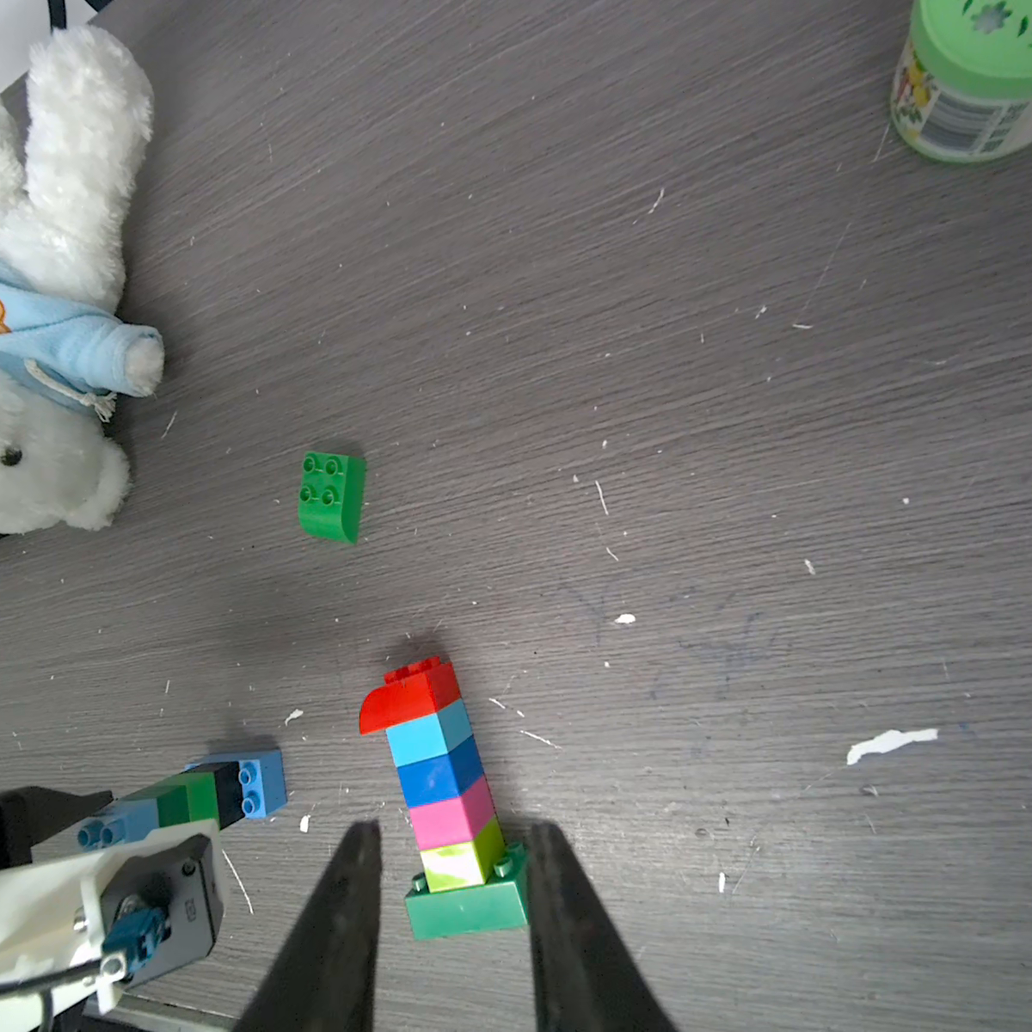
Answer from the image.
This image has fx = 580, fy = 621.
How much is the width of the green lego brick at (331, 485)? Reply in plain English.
Just about 1.4 inches.
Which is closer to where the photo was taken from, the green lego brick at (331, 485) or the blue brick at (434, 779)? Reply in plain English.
Should be the blue brick.
